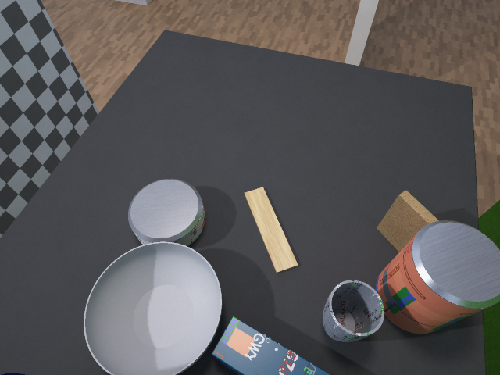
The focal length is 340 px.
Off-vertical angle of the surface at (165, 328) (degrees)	90
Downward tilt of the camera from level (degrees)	57
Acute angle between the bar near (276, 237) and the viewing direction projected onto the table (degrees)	18
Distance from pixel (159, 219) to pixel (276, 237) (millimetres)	136
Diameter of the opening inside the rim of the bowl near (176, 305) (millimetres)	126
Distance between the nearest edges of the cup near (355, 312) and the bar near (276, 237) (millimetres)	55
